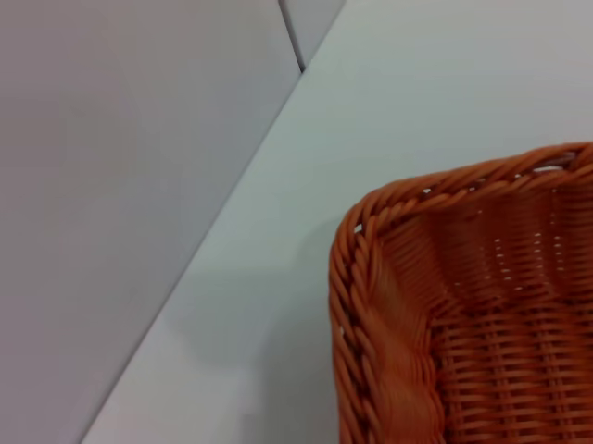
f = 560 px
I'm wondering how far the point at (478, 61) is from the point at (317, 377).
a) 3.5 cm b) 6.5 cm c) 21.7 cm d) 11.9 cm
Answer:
c)
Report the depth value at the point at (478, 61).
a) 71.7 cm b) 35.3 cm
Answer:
b)
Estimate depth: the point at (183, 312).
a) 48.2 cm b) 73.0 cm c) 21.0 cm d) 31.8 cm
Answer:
d)
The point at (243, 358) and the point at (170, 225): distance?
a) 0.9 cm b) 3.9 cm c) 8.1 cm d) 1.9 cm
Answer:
c)
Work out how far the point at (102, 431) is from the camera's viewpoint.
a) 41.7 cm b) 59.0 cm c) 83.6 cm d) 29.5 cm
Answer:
d)
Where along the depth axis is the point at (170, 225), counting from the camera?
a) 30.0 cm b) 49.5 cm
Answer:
a)
